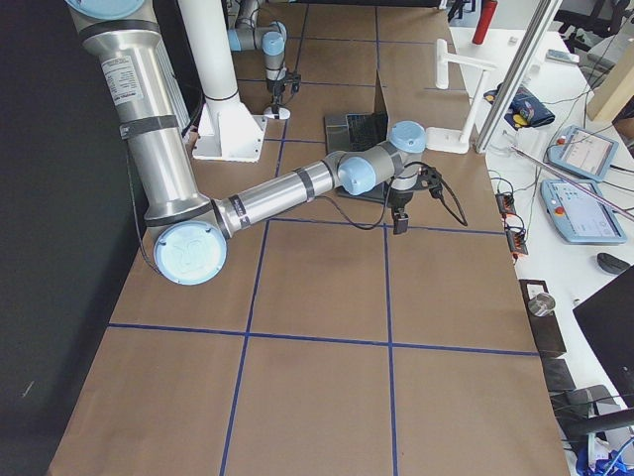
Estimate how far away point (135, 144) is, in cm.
58.7
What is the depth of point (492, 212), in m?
1.27
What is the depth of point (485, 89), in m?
1.26
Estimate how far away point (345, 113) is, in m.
1.58
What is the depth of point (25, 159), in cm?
78.9
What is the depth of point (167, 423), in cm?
89.6
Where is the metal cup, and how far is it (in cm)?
(543, 303), 108.8 cm
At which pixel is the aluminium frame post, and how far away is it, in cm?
(537, 34), 105.5 cm
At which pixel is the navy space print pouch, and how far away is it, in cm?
(523, 111), 173.7 cm
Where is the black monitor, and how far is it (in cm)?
(605, 319), 90.4 cm
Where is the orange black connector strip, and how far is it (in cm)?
(517, 239), 128.4 cm
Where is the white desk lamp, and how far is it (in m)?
(438, 140), 1.450 m
